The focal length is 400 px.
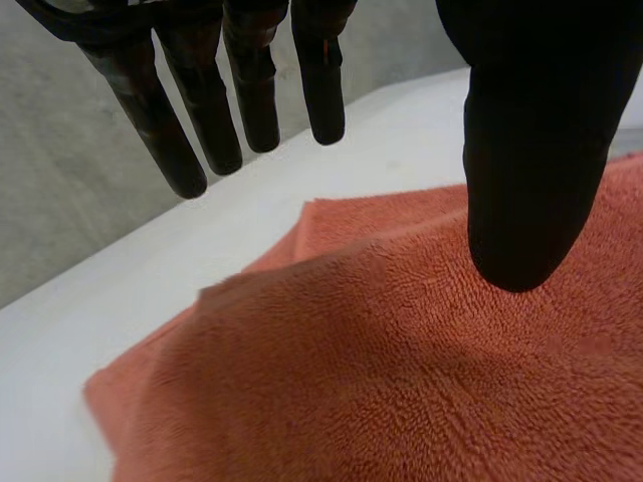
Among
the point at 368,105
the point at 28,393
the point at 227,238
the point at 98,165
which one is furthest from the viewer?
the point at 368,105

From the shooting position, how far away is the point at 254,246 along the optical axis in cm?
37.7

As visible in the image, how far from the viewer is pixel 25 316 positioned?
0.417 m

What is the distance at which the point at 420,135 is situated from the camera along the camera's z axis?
1.608ft

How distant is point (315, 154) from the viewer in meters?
0.583

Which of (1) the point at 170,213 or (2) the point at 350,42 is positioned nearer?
(1) the point at 170,213

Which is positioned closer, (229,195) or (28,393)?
(28,393)

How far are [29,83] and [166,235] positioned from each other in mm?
236

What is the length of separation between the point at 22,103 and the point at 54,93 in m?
0.037

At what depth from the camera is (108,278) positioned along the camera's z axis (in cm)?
43.2

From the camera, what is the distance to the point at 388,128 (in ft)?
1.865

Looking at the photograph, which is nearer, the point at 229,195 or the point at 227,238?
the point at 227,238

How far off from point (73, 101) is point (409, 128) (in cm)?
43.3

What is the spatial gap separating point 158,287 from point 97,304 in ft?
0.225

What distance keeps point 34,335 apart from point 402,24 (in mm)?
950

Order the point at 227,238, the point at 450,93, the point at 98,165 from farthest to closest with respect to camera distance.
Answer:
1. the point at 450,93
2. the point at 98,165
3. the point at 227,238

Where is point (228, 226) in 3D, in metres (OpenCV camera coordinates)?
(-0.105, -0.020, 0.444)

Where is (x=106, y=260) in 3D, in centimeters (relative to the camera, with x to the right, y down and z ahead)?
(-26.5, 2.0, 48.3)

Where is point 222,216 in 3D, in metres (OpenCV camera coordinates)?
(-0.122, -0.034, 0.481)

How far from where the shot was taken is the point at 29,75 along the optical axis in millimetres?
461

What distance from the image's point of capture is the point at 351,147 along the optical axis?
1.806 feet

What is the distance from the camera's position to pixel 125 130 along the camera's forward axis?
537 millimetres

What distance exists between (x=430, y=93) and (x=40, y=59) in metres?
0.559
